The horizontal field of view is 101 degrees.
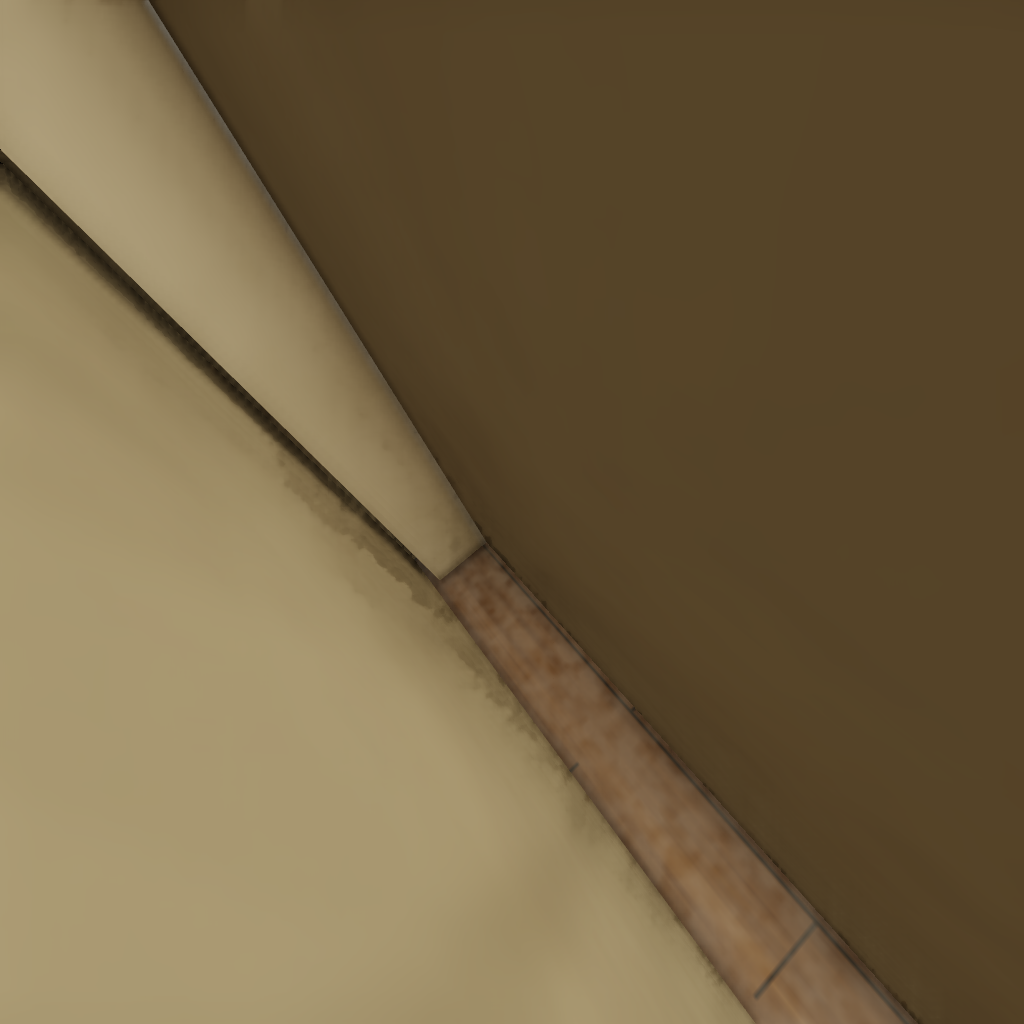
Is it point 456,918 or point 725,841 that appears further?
point 725,841

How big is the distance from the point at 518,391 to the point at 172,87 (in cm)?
40.4

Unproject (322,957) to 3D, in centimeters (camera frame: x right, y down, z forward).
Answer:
(-4.8, 11.2, 10.6)

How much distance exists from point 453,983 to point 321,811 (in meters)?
0.071

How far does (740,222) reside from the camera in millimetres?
81

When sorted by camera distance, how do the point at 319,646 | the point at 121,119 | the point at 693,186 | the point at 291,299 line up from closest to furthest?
the point at 693,186, the point at 319,646, the point at 121,119, the point at 291,299

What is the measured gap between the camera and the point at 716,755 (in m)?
0.461

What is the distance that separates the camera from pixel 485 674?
0.727 m

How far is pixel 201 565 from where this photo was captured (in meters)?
0.187

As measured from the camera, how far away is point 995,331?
6.2 centimetres

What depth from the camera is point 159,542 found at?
0.563 ft

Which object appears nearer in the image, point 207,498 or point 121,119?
point 207,498

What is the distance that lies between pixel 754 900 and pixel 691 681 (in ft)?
2.003

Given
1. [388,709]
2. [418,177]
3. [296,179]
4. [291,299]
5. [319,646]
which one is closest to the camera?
[418,177]

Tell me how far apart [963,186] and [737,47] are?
0.127 ft

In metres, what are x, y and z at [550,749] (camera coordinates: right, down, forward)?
(0.070, 0.434, 0.770)

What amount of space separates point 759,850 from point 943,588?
33.19 inches

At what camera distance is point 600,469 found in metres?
0.209

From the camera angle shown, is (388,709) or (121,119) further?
(121,119)

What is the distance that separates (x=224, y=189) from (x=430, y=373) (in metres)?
0.268

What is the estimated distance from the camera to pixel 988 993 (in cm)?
25.6

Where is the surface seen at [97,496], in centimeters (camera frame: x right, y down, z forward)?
(-15.5, -0.6, 15.8)

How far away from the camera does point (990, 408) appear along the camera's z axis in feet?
0.225
